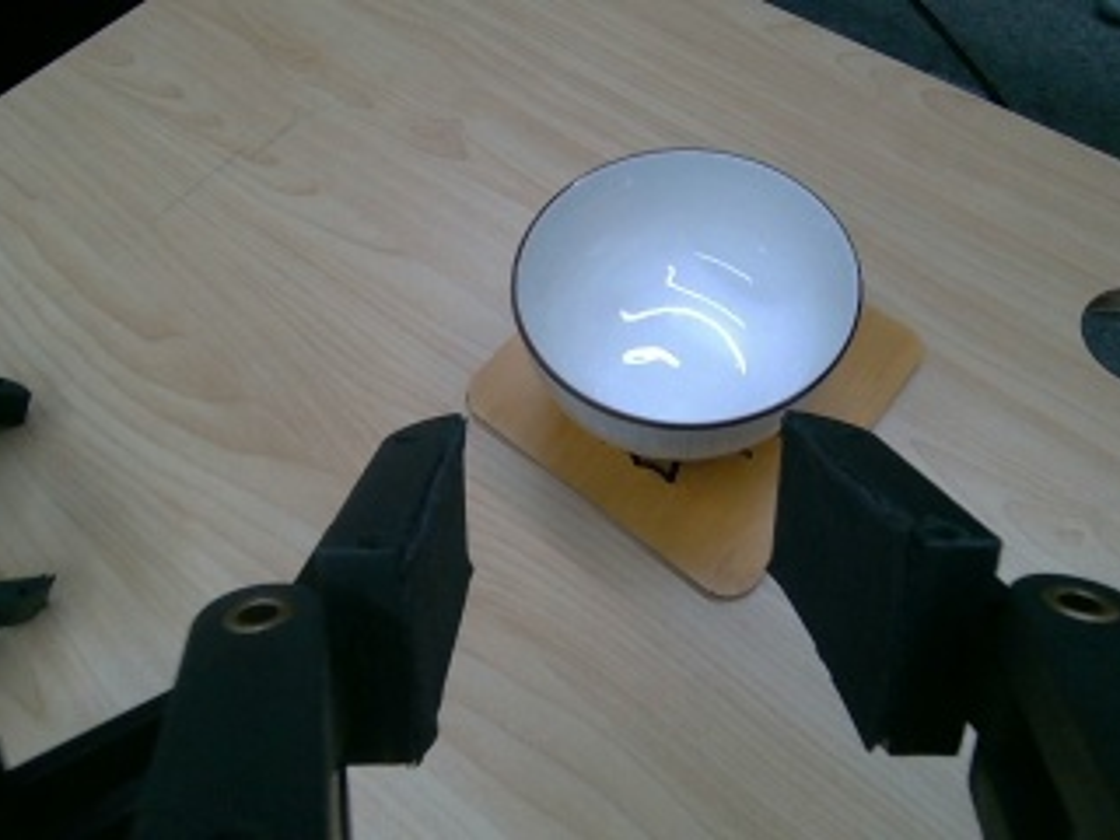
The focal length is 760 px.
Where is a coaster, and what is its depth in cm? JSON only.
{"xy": [694, 512], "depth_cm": 29.0}
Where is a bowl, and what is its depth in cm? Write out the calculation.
Position in the image: (684, 271)
Edge pixels: (563, 191), (796, 397)
Size in the image = sqrt((796 - 563)^2 + (397 - 191)^2) = 311 px
Actual size ≈ 11.2 cm
Distance from the camera = focal length * actual size / size in the image = 760 * 11.2 / 311 = 27.4 cm
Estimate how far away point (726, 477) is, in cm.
29.6
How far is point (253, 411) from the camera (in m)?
0.331
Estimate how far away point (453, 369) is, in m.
0.332
